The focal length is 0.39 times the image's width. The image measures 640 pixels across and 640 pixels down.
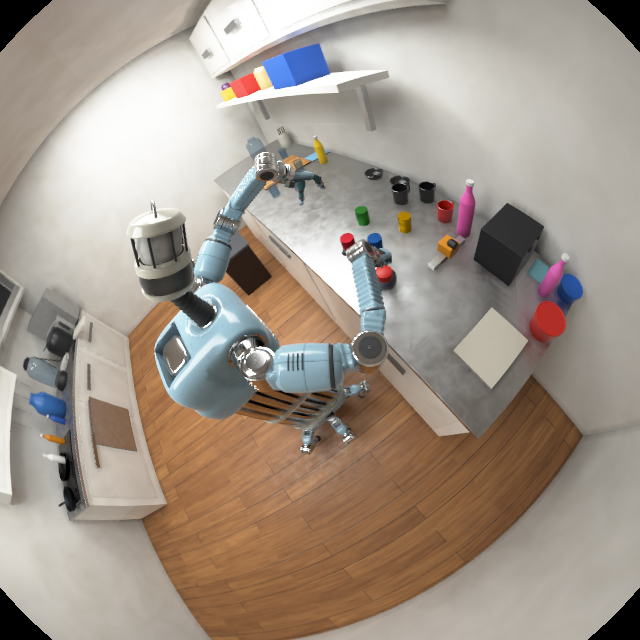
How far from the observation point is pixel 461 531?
105.8 centimetres

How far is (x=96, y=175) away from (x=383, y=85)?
110.28 inches

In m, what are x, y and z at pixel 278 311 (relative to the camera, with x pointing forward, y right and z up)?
(2.328, -0.388, 0.079)

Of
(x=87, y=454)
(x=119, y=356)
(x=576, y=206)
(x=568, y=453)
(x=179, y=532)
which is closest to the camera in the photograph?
(x=576, y=206)

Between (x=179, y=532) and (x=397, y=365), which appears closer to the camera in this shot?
(x=397, y=365)

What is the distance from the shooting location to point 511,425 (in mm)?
1281

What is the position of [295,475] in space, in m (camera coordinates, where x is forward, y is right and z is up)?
(1.599, -0.180, -1.143)

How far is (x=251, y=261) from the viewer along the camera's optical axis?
2282 millimetres

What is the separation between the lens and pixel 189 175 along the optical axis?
229.7cm

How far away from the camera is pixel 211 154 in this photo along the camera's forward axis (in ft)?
7.465

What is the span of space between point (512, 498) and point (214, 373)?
195.7 cm

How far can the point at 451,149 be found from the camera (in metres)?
0.885

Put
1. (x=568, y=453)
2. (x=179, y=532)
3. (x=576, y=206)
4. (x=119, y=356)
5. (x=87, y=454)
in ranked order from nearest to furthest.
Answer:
1. (x=576, y=206)
2. (x=568, y=453)
3. (x=87, y=454)
4. (x=179, y=532)
5. (x=119, y=356)

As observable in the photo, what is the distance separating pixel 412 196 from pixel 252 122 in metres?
2.337

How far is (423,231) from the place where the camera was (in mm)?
1093

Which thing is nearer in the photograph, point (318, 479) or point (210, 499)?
point (318, 479)

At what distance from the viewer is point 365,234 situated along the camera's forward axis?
3.901 feet

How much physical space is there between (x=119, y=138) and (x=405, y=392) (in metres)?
3.452

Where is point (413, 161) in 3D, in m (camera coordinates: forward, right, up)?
(1.160, 0.530, 0.898)

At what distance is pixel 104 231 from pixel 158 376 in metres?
1.846

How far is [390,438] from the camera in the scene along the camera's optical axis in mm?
1542

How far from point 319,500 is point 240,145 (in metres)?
3.610

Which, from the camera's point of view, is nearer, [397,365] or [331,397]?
[397,365]
